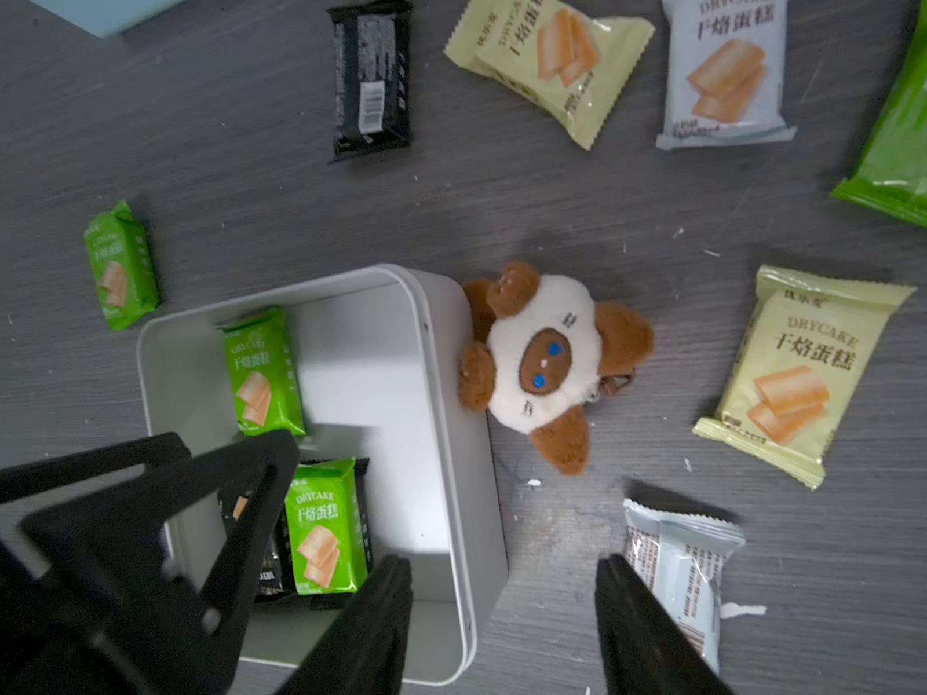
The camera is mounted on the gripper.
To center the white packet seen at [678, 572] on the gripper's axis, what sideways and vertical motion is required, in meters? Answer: 0.078 m to the right, then 0.085 m down.
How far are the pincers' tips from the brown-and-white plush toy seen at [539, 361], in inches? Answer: 3.8 in.
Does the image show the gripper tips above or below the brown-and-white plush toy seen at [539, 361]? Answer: Below.
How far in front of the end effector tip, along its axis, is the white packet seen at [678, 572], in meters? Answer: 0.061 m.
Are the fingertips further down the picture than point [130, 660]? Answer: No.
